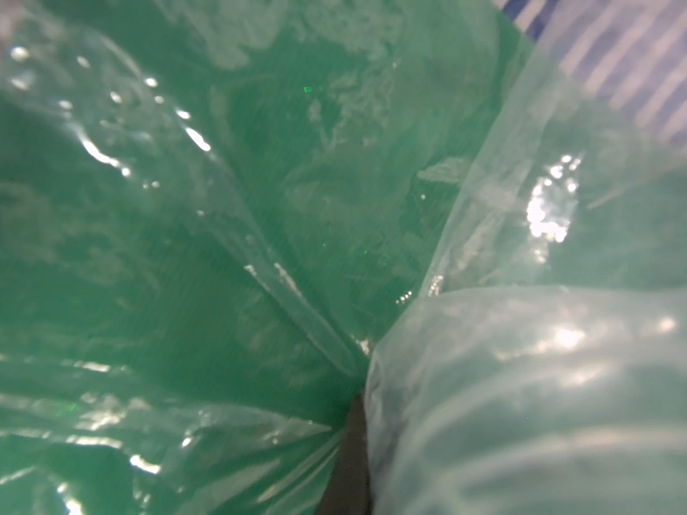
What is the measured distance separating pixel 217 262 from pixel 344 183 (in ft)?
0.138

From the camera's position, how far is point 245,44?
0.077 meters

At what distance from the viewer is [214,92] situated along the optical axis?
7.9 centimetres

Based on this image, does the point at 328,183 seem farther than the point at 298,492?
No

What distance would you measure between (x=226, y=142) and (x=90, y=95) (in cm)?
3.4

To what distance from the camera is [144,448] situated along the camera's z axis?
94 millimetres

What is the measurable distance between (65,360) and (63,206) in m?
0.041

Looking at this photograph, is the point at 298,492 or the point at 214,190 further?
the point at 298,492

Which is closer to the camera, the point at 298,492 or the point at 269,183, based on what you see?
the point at 269,183

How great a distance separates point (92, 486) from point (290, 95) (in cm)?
12.3

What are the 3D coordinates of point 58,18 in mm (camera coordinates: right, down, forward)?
(-68, -53, 72)

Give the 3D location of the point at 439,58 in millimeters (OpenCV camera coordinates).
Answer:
(28, -53, 80)

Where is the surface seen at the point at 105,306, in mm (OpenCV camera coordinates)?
(-66, 13, 85)

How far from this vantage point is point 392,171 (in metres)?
0.083

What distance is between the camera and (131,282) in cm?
8.5

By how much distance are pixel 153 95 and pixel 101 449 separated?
0.096m

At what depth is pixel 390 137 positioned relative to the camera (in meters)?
0.082

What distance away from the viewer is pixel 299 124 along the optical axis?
0.266 ft

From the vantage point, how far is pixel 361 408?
8.2 centimetres

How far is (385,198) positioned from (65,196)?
0.278ft

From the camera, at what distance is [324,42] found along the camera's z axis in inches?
3.05
